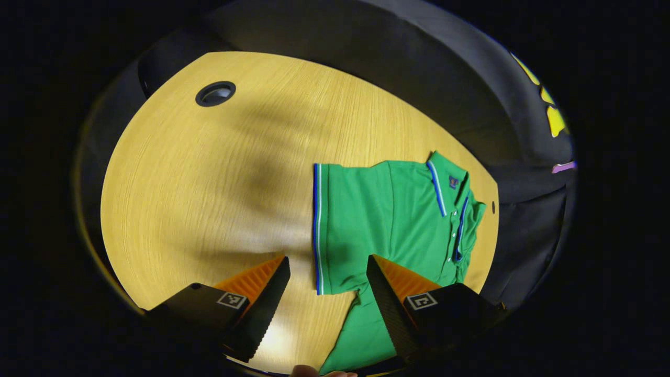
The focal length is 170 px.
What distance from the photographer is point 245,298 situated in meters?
0.064

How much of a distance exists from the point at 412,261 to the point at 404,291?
0.140 metres

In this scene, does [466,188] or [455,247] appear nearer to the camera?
[455,247]

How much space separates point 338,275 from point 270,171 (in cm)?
13.8

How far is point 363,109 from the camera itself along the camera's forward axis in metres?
0.221

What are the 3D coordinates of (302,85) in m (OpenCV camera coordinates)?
(-0.043, -0.170, 0.190)

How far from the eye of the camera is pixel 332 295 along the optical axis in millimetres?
147

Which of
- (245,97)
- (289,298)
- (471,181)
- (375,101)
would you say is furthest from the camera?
(471,181)

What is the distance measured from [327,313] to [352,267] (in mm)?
70

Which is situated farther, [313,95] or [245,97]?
[313,95]

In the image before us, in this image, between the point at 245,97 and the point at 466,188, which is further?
the point at 466,188

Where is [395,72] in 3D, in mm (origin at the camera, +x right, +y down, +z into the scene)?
(108, -232, 202)

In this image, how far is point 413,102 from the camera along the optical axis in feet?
0.879

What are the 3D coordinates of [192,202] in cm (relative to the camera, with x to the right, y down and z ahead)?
(-13.2, 1.2, 11.6)

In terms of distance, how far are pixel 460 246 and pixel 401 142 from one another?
0.257 m

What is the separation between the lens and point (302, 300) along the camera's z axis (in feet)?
0.441

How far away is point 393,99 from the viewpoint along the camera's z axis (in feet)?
0.860

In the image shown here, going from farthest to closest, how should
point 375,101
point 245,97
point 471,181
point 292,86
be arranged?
1. point 471,181
2. point 375,101
3. point 292,86
4. point 245,97

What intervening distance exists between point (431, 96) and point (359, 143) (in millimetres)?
213

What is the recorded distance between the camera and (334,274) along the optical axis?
0.503 feet

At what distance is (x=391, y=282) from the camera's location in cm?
9.3

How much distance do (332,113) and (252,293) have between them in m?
0.228

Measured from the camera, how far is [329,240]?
0.524ft
